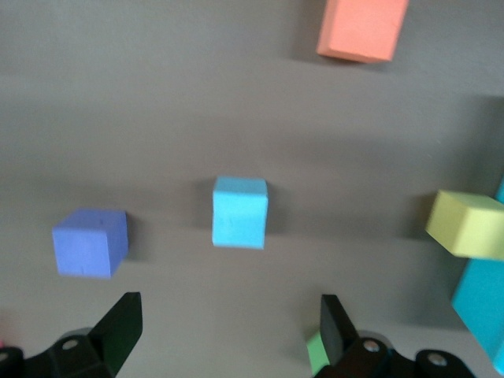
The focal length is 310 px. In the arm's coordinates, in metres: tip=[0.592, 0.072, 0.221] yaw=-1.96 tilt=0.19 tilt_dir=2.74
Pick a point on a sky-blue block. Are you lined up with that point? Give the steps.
Sky-blue block: pixel (240, 197)
Spot straight below the gripper: (242, 196)
Error right in the picture: about -0.002 m
Error up in the picture: about -0.001 m
Picture right, in the arm's axes = (cos(yaw), sin(yaw)) = (cos(-1.96), sin(-1.96)) = (-0.379, -0.925)
Picture up, in the arm's axes = (-sin(yaw), cos(yaw)) = (0.925, -0.379)
Move = error right * picture right + error up * picture up = -0.002 * (-0.379, -0.925) + (-0.001) * (0.925, -0.379) = (0.000, 0.002) m
Target = tip + move = (0.592, 0.072) + (0.000, 0.002) = (0.592, 0.074) m
Length of the move = sqrt(0.000^2 + 0.002^2) = 0.002 m
Lined up (within 0.02 m)? 0.002 < 0.02, so yes
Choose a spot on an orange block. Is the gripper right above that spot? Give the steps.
Orange block: pixel (361, 29)
Spot straight below the gripper: (242, 196)
Error right in the picture: about 0.111 m
Error up in the picture: about 0.161 m
Picture right, in the arm's axes = (cos(yaw), sin(yaw)) = (cos(-1.96), sin(-1.96)) = (-0.379, -0.925)
Picture up, in the arm's axes = (-sin(yaw), cos(yaw)) = (0.925, -0.379)
Move = error right * picture right + error up * picture up = 0.111 * (-0.379, -0.925) + 0.161 * (0.925, -0.379) = (0.107, -0.164) m
Target = tip + move = (0.592, 0.072) + (0.107, -0.164) = (0.699, -0.092) m
Length of the move = sqrt(0.107^2 + (-0.164)^2) = 0.196 m
Lined up (within 0.02 m)? 0.196 >= 0.02, so no
